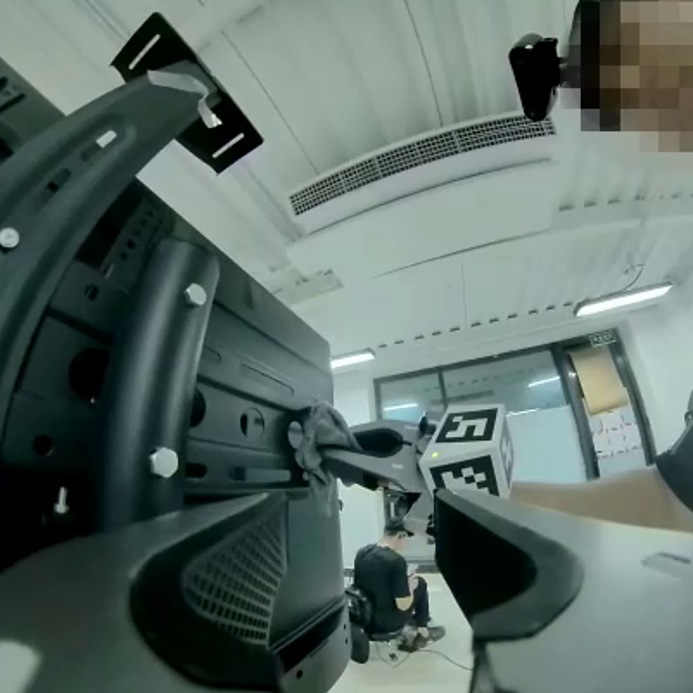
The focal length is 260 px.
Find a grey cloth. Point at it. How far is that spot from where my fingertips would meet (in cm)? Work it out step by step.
Where the fingertips would meet: pixel (377, 489), depth ≈ 11.0 cm
Grey cloth: pixel (322, 427), depth ≈ 28.1 cm
Ahead = object depth - fingertip depth = 28.1 - 11.0 = 17.1 cm
Right of the fingertips ≈ -4.9 cm
Down from the fingertips ≈ 1.1 cm
Total distance = sqrt(ahead^2 + right^2 + down^2) = sqrt(17.1^2 + (-4.9)^2 + 1.1^2) = 17.8 cm
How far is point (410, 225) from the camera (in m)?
1.365
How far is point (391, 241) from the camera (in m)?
1.473
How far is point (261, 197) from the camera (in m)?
1.413
